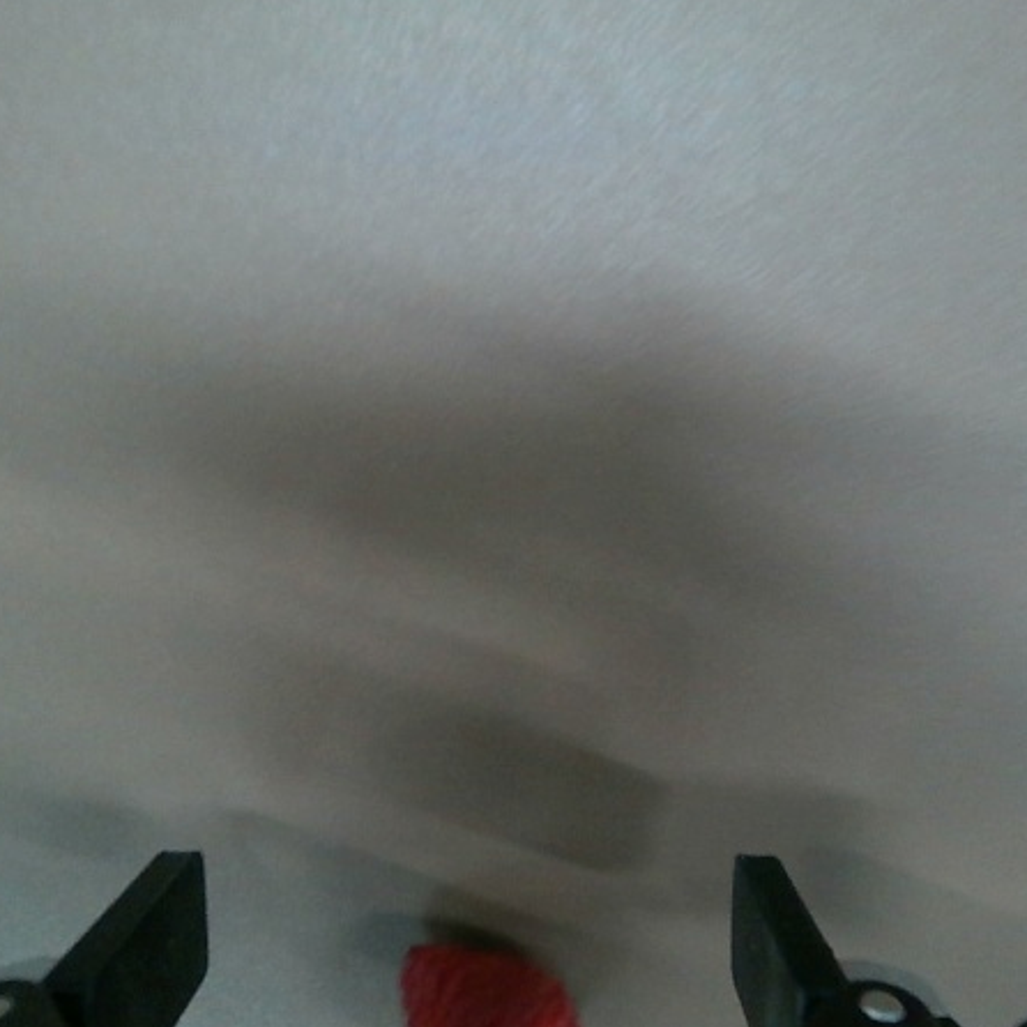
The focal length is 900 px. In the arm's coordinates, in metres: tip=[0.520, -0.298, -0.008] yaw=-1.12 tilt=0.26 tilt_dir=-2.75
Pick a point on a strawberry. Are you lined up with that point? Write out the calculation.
Strawberry: at (487, 1016)
Where the gripper would land: (471, 875)
Offset right in the image: about 0.002 m
Offset up in the image: about -0.019 m
Image right, in the arm's axes = (cos(yaw), sin(yaw)) = (cos(-1.12), sin(-1.12)) = (0.436, -0.900)
Image up, in the arm's axes = (-sin(yaw), cos(yaw)) = (0.900, 0.436)
Move = offset right * image right + offset up * image up = 0.002 * (0.436, -0.900) + (-0.019) * (0.900, 0.436) = (-0.016, -0.010) m
Goal = tip + move = (0.520, -0.298) + (-0.016, -0.010) = (0.504, -0.308) m
Distance to move = sqrt((-0.016)^2 + (-0.010)^2) = 0.019 m
Lined up (within 0.02 m)? 0.019 < 0.02, so yes
